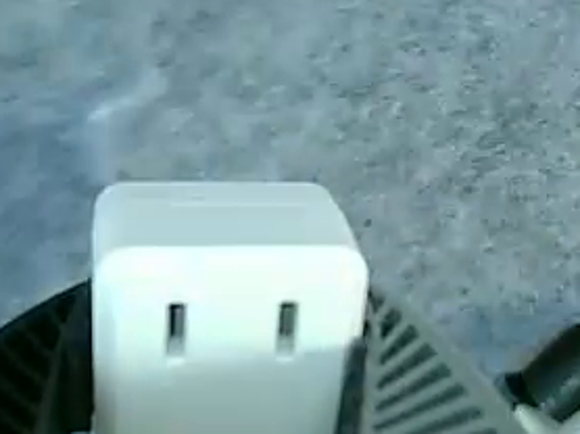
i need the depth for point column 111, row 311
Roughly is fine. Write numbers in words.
one hundred nine millimetres
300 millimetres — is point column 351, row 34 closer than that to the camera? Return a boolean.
true
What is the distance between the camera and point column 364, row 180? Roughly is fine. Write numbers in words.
one hundred eighty-seven millimetres
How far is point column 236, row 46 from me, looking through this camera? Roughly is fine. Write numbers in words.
one hundred fifty-eight millimetres
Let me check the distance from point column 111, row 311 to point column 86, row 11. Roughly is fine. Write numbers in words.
fifty-seven millimetres
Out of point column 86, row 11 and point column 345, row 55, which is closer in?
point column 86, row 11
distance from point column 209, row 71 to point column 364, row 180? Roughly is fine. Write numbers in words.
forty-three millimetres
